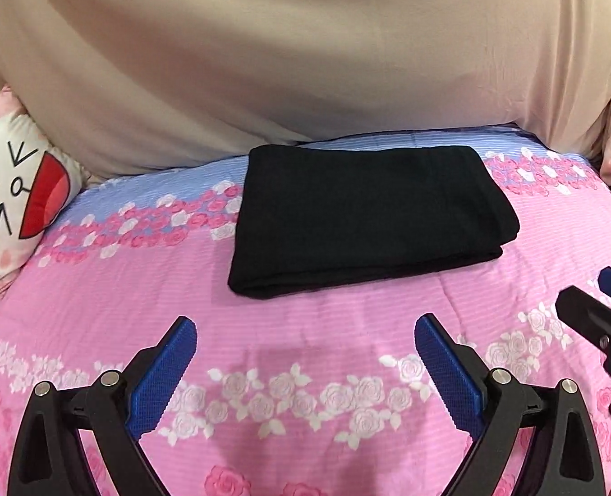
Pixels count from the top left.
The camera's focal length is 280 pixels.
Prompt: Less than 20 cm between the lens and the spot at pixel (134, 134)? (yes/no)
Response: No

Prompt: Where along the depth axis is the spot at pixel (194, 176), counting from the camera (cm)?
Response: Approx. 44.1 cm

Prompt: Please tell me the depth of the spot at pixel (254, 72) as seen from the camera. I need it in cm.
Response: Approx. 29.5 cm

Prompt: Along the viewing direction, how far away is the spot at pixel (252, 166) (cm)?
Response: Approx. 33.1 cm

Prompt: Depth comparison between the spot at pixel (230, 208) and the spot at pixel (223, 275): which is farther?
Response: The spot at pixel (230, 208)

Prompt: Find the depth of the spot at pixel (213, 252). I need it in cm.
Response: Approx. 30.7 cm

